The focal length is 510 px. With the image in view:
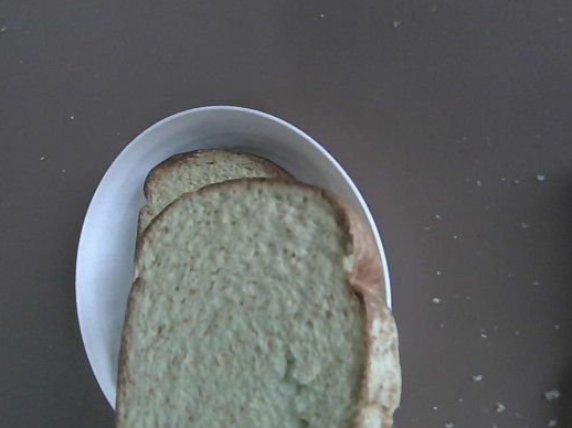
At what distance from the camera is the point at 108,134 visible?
348 mm

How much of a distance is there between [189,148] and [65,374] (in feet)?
0.640

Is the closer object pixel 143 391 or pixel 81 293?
pixel 143 391

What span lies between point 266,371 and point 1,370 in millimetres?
333

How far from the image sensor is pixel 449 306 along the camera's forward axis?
0.807 feet

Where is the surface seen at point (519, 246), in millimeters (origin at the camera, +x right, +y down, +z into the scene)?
(106, 15, 232)

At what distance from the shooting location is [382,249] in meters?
0.260

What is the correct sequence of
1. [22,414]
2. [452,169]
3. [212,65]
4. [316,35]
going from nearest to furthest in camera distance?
1. [452,169]
2. [316,35]
3. [212,65]
4. [22,414]

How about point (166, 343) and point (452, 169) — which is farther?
point (452, 169)

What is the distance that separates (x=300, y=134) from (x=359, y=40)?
6.1cm

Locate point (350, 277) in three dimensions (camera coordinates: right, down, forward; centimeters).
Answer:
(1.9, 1.8, 14.8)

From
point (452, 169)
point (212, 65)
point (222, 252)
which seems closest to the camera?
point (222, 252)

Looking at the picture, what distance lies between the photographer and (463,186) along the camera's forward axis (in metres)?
0.244

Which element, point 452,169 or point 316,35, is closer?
point 452,169

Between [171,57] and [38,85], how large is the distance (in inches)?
4.99

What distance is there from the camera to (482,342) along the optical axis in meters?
0.239

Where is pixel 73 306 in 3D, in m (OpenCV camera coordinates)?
(-0.150, 0.065, 0.362)

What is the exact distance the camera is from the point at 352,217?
0.154 m

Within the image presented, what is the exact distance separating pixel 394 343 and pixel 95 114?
286 millimetres

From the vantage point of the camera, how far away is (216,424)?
0.526ft

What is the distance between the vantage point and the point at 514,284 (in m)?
0.233

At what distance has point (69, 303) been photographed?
364 mm

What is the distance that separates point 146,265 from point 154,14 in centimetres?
20.7
